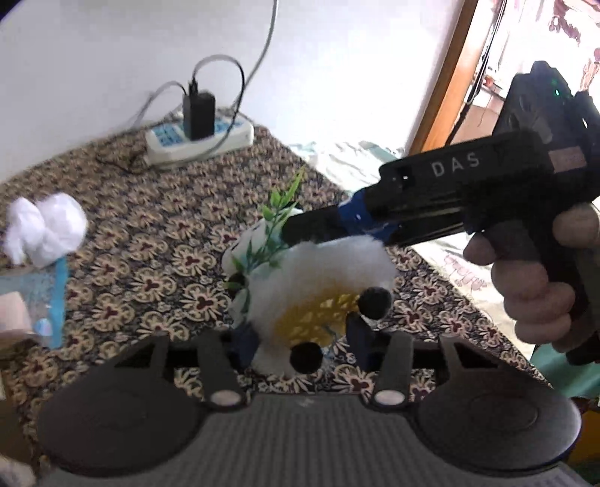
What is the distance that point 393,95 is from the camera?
0.904m

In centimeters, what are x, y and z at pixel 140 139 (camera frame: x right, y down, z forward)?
(-30.5, -19.8, 40.9)

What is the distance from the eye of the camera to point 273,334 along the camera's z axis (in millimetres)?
124

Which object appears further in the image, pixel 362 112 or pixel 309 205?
pixel 362 112

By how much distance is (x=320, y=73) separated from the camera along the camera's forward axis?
2.130ft

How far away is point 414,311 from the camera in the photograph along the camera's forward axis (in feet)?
0.871

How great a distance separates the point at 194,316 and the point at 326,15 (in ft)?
2.386

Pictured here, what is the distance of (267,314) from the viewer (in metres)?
0.122

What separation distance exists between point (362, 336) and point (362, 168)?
0.674 metres

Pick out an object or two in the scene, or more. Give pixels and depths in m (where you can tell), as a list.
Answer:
- patterned cover [149, 224]: 0.277 m
- pale sheet [468, 270]
- white plush toy [322, 270]: 0.127 m
- power strip [181, 151]: 0.350 m

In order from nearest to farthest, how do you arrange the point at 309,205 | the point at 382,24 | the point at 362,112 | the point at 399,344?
1. the point at 399,344
2. the point at 309,205
3. the point at 382,24
4. the point at 362,112

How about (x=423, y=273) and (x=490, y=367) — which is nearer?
(x=490, y=367)

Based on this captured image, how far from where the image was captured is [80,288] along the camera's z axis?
20.2 cm

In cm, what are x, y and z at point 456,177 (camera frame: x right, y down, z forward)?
(5.8, -2.8, 9.7)

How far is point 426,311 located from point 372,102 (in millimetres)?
827

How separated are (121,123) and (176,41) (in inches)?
7.60

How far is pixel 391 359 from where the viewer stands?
78 millimetres

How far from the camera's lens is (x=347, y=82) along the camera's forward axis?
72.8 centimetres
